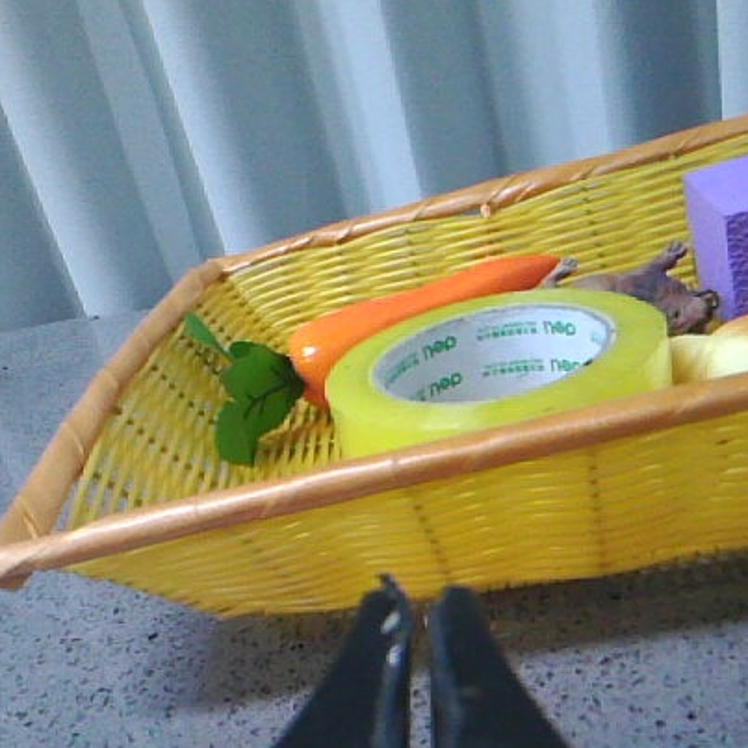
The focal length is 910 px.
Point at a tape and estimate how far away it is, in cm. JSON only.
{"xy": [498, 366], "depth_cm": 34.3}
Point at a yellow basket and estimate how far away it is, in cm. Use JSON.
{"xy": [420, 509], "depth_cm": 23.0}
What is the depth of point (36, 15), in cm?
65.2
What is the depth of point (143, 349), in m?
0.371
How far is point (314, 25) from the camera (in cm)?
64.2
